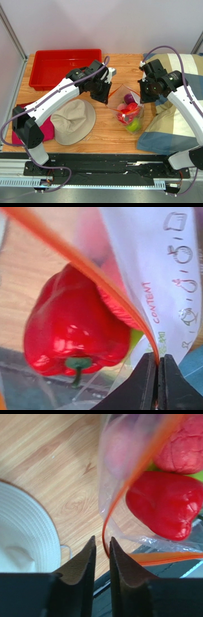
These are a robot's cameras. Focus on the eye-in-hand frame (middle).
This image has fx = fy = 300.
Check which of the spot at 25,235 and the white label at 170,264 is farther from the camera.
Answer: The spot at 25,235 lies farther out.
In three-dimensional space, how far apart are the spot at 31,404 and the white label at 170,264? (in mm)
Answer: About 409 mm, straight-line.
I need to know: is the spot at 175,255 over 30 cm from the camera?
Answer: Nope
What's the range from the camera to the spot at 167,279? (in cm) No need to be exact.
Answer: Approximately 14 cm.
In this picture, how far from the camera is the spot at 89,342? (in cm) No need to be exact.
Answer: I'd say 21 cm.
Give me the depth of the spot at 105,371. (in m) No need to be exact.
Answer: Looks like 0.42 m.
